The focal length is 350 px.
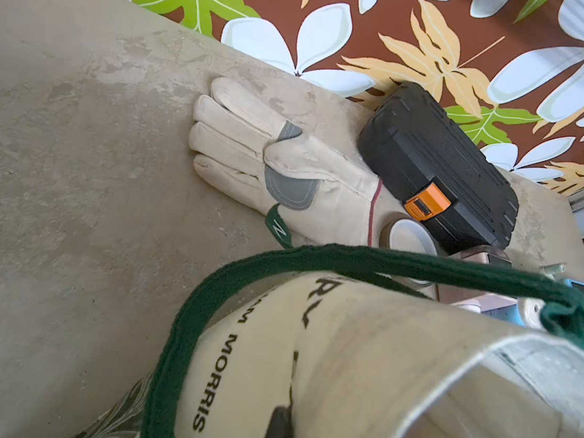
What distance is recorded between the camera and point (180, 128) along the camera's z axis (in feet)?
1.240

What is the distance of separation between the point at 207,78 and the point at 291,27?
12.9 centimetres

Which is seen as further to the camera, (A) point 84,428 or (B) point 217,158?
(B) point 217,158

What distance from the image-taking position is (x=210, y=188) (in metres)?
0.365

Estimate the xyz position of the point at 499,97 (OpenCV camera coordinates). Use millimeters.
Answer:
(327, -178, 557)

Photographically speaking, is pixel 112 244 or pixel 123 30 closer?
pixel 112 244

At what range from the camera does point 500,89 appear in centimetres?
54.4

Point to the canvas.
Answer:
[393, 358]

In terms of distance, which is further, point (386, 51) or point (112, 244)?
point (386, 51)

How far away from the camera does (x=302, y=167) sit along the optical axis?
42.0cm

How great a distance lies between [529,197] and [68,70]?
0.781 metres

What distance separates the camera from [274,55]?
1.616ft

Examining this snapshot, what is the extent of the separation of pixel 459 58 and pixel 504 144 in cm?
23.8

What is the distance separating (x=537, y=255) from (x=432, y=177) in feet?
1.105

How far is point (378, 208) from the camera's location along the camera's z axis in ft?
1.533

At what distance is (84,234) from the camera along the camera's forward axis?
11.59 inches

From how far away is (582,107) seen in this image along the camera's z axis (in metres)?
0.575

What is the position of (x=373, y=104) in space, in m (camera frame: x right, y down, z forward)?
(0.130, -0.169, 0.564)
